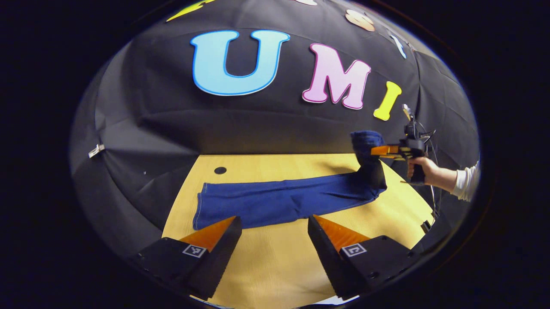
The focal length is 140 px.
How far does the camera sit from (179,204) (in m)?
0.35

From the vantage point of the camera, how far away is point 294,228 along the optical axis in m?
0.34

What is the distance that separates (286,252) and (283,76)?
593 mm

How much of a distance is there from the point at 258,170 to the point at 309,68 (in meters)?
0.49

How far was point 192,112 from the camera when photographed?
1.371 ft

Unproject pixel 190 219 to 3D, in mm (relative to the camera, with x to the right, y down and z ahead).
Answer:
(-247, 208, 312)

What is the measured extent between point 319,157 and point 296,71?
0.50 meters

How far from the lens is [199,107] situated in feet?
1.35

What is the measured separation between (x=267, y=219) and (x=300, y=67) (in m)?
0.56

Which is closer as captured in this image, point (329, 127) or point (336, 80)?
point (336, 80)

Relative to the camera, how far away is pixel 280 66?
1.170 ft

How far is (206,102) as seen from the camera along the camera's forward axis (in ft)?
1.33

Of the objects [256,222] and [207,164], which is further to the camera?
[207,164]

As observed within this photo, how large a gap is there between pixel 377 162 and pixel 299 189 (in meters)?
0.31

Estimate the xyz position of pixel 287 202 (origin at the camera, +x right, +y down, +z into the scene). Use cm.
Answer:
(4.1, 16.2, 41.7)

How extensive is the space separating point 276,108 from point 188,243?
1.655ft

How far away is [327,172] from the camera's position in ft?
1.94

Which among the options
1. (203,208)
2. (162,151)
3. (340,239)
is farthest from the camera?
(162,151)

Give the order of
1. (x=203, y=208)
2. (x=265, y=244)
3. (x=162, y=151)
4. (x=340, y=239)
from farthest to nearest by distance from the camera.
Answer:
1. (x=162, y=151)
2. (x=203, y=208)
3. (x=265, y=244)
4. (x=340, y=239)

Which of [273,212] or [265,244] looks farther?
[273,212]

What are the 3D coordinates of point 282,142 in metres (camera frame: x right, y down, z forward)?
(0.033, -0.080, 0.625)

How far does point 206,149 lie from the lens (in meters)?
0.58

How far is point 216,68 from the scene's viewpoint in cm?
31.6
